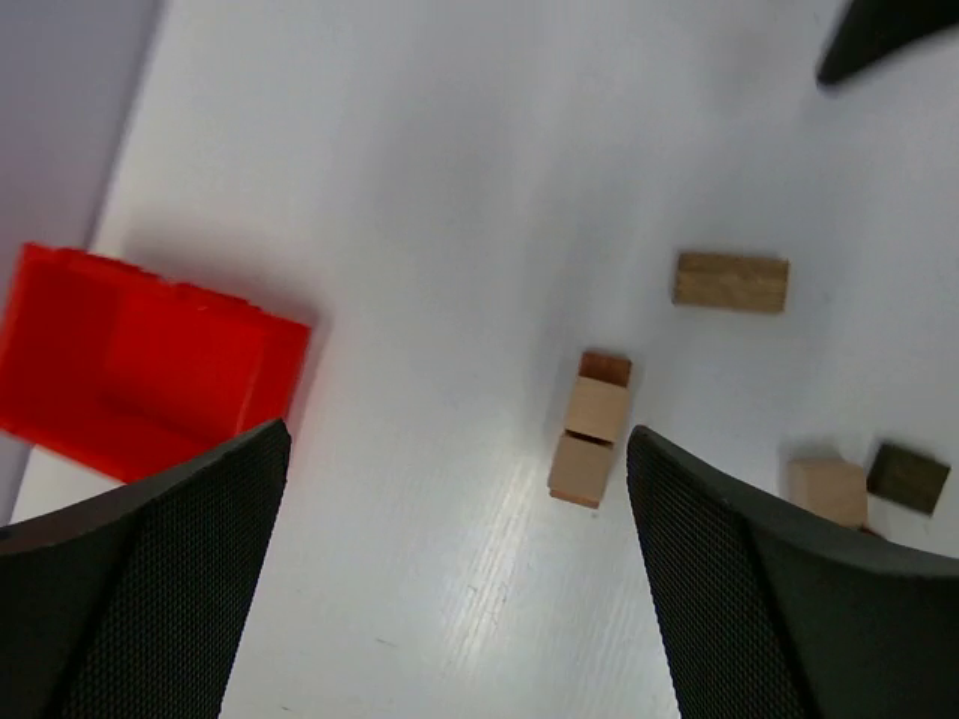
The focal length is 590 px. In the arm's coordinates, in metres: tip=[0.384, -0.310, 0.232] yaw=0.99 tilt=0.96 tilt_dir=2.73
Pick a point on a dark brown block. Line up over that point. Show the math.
Dark brown block: at (907, 478)
Spot straight below the gripper: (557, 412)
Offset right in the picture ≈ 0.188 m
Offset up in the picture ≈ -0.032 m
Picture right, in the arm's axes = (cos(yaw), sin(yaw)) = (cos(0.99), sin(0.99)) = (0.549, 0.836)
Picture up, in the arm's axes = (-sin(yaw), cos(yaw)) = (-0.836, 0.549)
Move = offset right × picture right + offset up × picture up = 0.188 × (0.549, 0.836) + (-0.032) × (-0.836, 0.549) = (0.130, 0.140) m
New position = tip + move = (0.384, -0.310) + (0.130, 0.140) = (0.514, -0.170) m
Distance to move = √(0.130² + 0.140²) = 0.191 m
Lined up to begin with (within 0.02 m)? 0.191 ≥ 0.02, so no
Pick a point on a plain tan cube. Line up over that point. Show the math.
Plain tan cube: at (827, 487)
Spot straight below the gripper: (557, 412)
Offset right in the picture ≈ 0.144 m
Offset up in the picture ≈ -0.037 m
Picture right, in the arm's axes = (cos(yaw), sin(yaw)) = (cos(0.99), sin(0.99)) = (0.549, 0.836)
Picture up, in the arm's axes = (-sin(yaw), cos(yaw)) = (-0.836, 0.549)
Move = offset right × picture right + offset up × picture up = 0.144 × (0.549, 0.836) + (-0.037) × (-0.836, 0.549) = (0.110, 0.100) m
New position = tip + move = (0.384, -0.310) + (0.110, 0.100) = (0.494, -0.210) m
Distance to move = √(0.110² + 0.100²) = 0.149 m
Lined up to begin with (within 0.02 m)? 0.149 ≥ 0.02, so no
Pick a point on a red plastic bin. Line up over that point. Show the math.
Red plastic bin: at (131, 370)
Spot straight below the gripper: (557, 412)
Offset right in the picture ≈ -0.312 m
Offset up in the picture ≈ 0.027 m
Picture right, in the arm's axes = (cos(yaw), sin(yaw)) = (cos(0.99), sin(0.99)) = (0.549, 0.836)
Picture up, in the arm's axes = (-sin(yaw), cos(yaw)) = (-0.836, 0.549)
Move = offset right × picture right + offset up × picture up = -0.312 × (0.549, 0.836) + 0.027 × (-0.836, 0.549) = (-0.194, -0.246) m
New position = tip + move = (0.384, -0.310) + (-0.194, -0.246) = (0.190, -0.556) m
Distance to move = √((-0.194)² + (-0.246)²) = 0.313 m
Lined up to begin with (within 0.02 m)? 0.313 ≥ 0.02, so no
